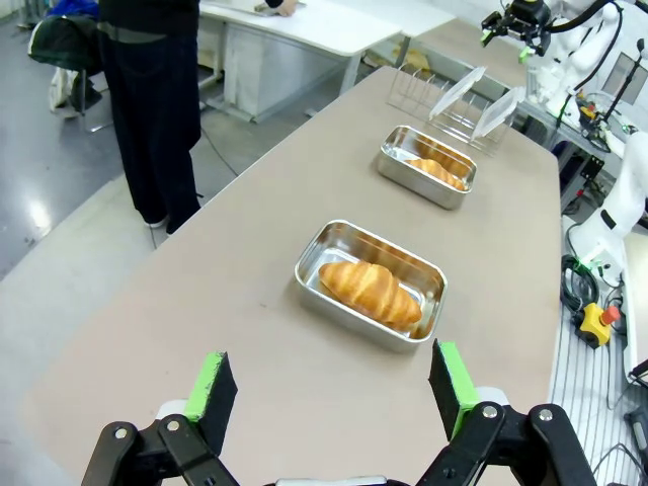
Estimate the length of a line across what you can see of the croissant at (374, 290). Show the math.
Real size ≈ 14.3 cm
Edges: (323, 265), (420, 314)
Apparent size = √((420 − 323)² + (314 − 265)²) = 109 px
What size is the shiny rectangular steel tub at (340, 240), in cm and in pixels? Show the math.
Real size ≈ 18.9 cm
Edges: (303, 252), (437, 319)
Apparent size = √((437 − 303)² + (319 − 252)²) = 150 px
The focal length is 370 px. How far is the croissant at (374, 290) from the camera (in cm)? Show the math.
Distance = focal length × real size / apparent size = 370 × 14.3 / 109 = 48.5 cm
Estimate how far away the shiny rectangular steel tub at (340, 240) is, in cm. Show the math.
Distance = focal length × real size / apparent size = 370 × 18.9 / 150 = 46.6 cm
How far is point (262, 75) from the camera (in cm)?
208.7
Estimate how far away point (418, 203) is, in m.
0.641
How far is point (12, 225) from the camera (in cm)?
140.5
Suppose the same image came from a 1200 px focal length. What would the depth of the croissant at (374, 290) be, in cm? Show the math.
Distance = focal length × real size / apparent size = 1200 × 14.3 / 109 = 157.4 cm
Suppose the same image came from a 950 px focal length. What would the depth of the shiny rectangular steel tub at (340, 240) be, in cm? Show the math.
Distance = focal length × real size / apparent size = 950 × 18.9 / 150 = 119.7 cm
